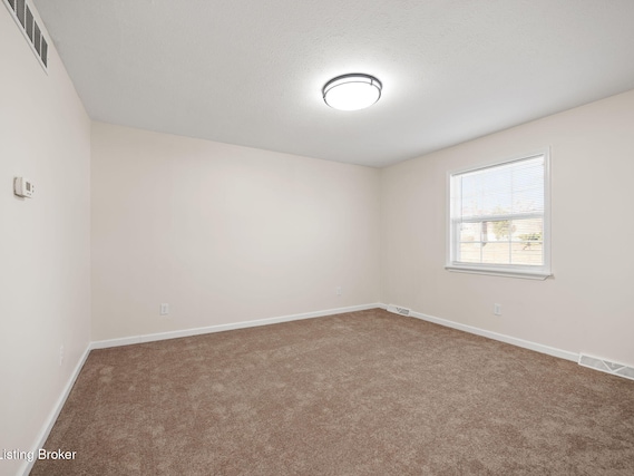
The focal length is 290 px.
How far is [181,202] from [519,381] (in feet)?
12.9

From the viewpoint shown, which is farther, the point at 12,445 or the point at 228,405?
the point at 228,405

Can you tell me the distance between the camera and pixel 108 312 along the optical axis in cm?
320

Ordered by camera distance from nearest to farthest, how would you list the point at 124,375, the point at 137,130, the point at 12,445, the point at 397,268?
1. the point at 12,445
2. the point at 124,375
3. the point at 137,130
4. the point at 397,268

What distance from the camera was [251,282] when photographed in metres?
4.10

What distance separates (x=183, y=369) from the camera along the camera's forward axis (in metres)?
2.67

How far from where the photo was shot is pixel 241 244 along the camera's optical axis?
13.2 feet

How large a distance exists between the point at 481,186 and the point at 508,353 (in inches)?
80.2

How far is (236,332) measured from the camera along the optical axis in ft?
12.4

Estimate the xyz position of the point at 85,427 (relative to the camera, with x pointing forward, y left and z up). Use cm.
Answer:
(180, 146, -119)

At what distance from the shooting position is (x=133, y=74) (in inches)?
89.6

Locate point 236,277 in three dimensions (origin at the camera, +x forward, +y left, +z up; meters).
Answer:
(4.00, 1.10, -0.54)

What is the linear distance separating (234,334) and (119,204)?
205 centimetres

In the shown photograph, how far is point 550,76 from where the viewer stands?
239 centimetres

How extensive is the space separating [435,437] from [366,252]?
3.57 metres

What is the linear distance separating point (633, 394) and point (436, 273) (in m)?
2.23

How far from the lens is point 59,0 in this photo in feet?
5.18

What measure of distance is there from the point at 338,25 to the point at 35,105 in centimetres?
183

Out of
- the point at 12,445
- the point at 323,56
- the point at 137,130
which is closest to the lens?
the point at 12,445

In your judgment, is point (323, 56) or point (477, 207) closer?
point (323, 56)

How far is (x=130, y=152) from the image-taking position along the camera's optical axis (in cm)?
333

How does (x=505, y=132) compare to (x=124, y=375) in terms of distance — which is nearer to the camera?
(x=124, y=375)

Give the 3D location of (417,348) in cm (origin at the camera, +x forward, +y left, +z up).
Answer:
(330, -111, -122)
